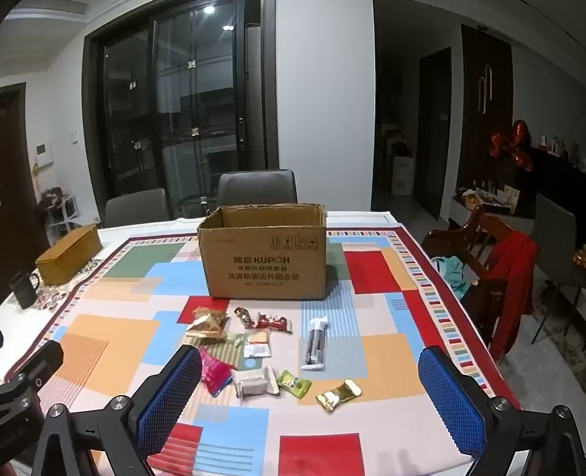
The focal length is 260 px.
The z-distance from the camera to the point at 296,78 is 136 cm.
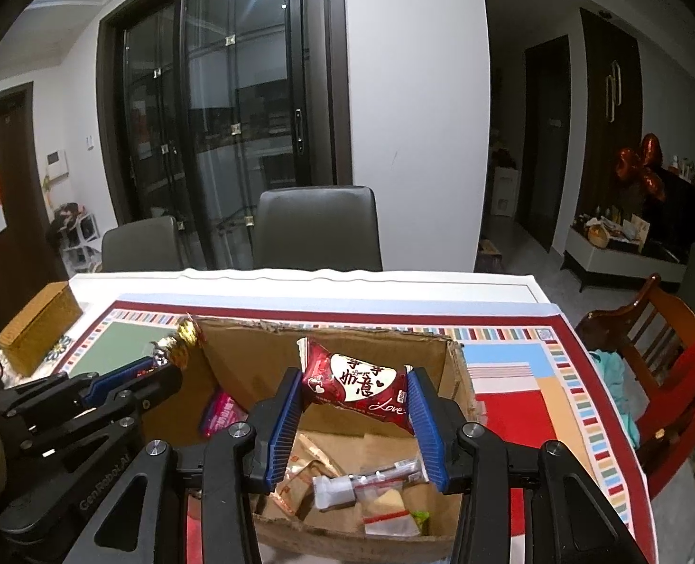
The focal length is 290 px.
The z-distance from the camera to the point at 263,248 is 86 cm.
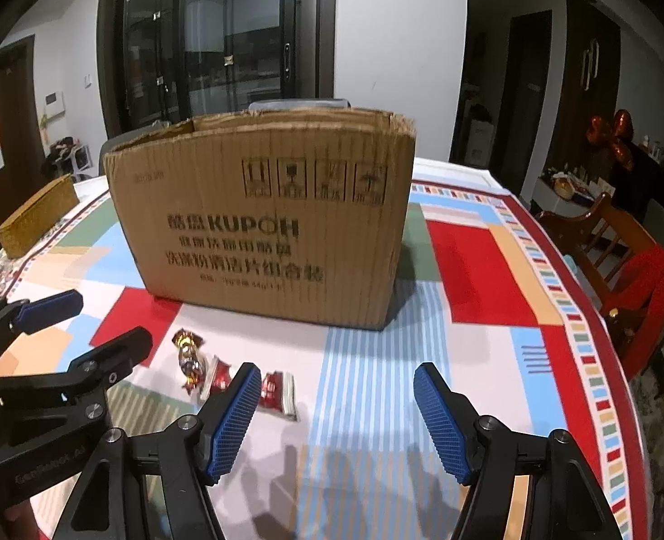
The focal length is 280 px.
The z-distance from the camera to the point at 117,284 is 26 cm.
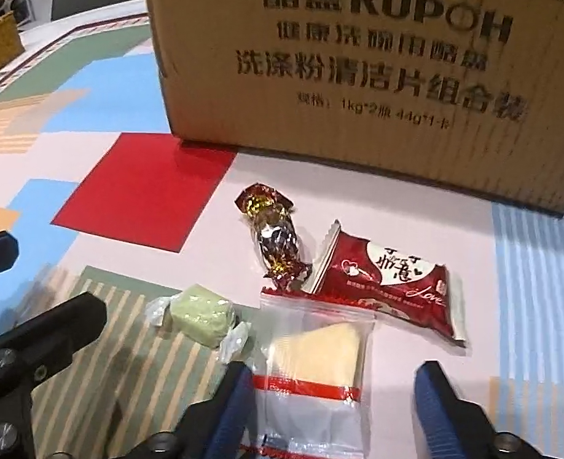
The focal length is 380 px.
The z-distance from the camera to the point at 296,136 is 19 cm.
